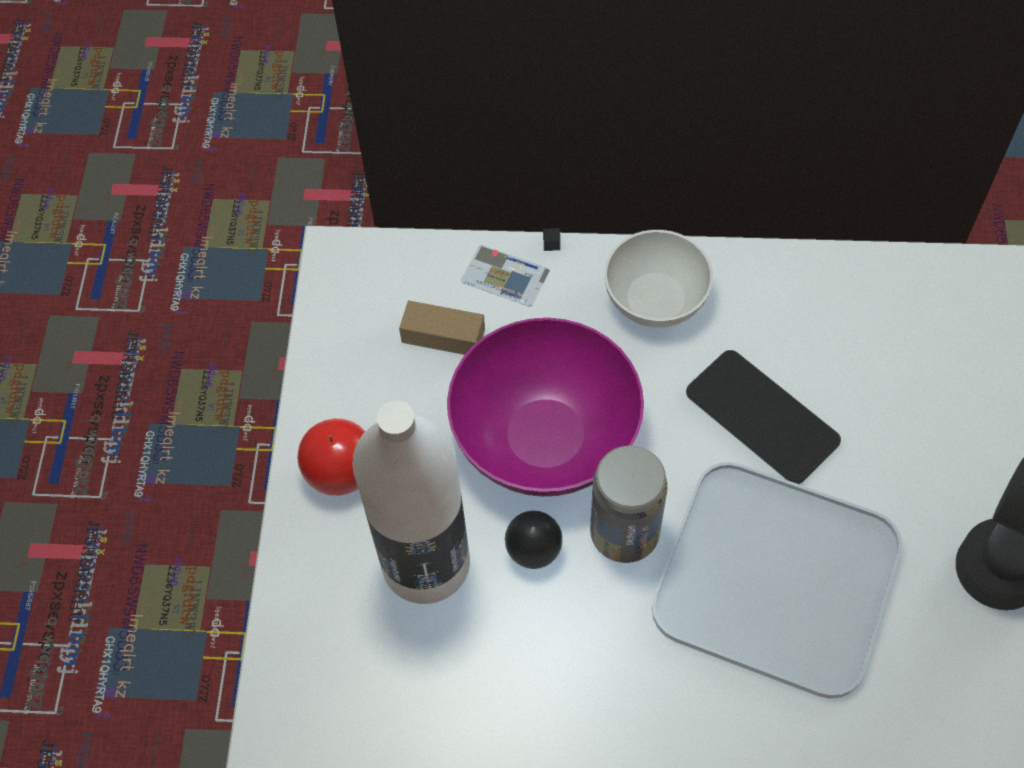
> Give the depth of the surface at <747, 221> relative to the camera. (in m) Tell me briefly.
Around 2.16 m.
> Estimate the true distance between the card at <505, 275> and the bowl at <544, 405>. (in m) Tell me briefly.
Around 0.17 m, point to point.
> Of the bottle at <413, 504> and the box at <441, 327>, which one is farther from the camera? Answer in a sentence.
The box is further away.
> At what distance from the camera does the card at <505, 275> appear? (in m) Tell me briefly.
About 1.57 m.
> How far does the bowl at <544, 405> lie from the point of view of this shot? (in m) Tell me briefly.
About 1.49 m.
